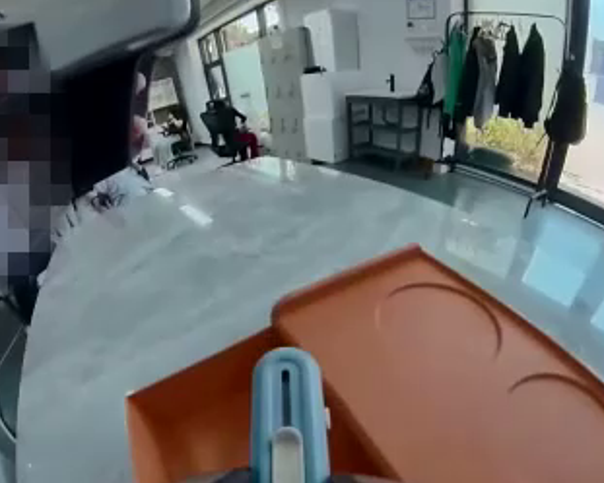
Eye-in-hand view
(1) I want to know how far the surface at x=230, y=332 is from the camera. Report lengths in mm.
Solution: 285 mm or so.
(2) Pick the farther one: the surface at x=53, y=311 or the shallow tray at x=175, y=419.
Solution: The surface at x=53, y=311, it's more distant.
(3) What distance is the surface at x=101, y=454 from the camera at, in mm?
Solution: 168 mm from the camera.
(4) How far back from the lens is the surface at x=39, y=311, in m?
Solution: 0.38 m.
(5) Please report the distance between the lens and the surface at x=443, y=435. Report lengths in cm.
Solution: Somewhere near 12 cm.
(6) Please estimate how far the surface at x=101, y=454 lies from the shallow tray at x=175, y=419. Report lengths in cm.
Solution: About 8 cm, straight-line.
